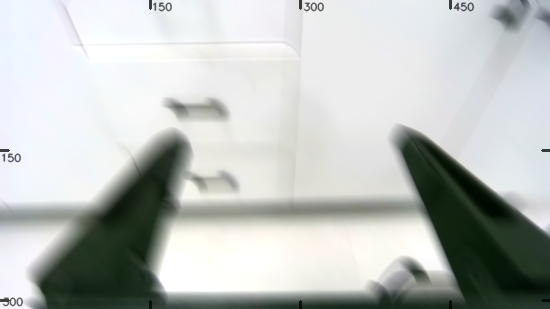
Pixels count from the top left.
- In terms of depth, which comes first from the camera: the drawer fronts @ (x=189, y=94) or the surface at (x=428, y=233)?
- The drawer fronts @ (x=189, y=94), by the look of it.
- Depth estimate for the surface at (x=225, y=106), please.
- Its depth is about 565mm.
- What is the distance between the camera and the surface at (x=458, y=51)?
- 518mm or so.
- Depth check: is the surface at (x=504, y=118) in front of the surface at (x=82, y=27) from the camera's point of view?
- no
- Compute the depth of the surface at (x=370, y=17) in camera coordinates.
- Its depth is about 473mm.
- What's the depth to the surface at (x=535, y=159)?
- I'd say 703mm.
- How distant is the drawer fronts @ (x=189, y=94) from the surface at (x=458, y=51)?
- About 510mm, straight-line.
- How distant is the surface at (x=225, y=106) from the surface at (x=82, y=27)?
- Close to 269mm.
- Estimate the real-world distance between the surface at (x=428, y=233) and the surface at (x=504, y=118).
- roughly 375mm
